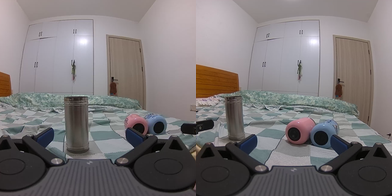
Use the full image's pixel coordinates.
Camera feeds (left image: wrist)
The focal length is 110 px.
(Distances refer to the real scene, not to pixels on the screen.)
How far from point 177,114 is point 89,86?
1766 millimetres

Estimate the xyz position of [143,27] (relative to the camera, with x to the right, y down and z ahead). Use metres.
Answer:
(1.194, -1.813, 2.319)

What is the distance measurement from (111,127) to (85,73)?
1932mm

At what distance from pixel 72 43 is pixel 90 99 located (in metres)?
1.752

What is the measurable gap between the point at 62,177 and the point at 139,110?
3.400 feet

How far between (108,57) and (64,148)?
2.363 m

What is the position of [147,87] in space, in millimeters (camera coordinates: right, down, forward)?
(1149, -235, 2434)

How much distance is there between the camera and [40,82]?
2.197 metres

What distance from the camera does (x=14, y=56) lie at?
1841 mm

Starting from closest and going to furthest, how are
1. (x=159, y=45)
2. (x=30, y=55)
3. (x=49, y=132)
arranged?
(x=49, y=132) → (x=159, y=45) → (x=30, y=55)

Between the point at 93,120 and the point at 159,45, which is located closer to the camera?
the point at 93,120

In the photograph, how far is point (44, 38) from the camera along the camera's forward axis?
2209 millimetres

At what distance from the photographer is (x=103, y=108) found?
1092 millimetres

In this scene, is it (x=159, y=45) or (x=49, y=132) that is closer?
(x=49, y=132)

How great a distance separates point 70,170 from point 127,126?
351mm

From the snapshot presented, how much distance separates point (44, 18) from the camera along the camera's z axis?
7.236 feet

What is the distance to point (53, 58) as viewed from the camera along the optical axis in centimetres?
223.6

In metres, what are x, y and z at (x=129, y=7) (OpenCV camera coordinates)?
(0.795, -2.185, 1.994)

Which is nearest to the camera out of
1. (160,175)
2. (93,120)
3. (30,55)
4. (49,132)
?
(160,175)

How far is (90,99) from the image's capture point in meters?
1.171

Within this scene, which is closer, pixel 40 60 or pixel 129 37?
pixel 40 60

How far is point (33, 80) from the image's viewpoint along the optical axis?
2.179 metres

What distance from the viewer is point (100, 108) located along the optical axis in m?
1.089
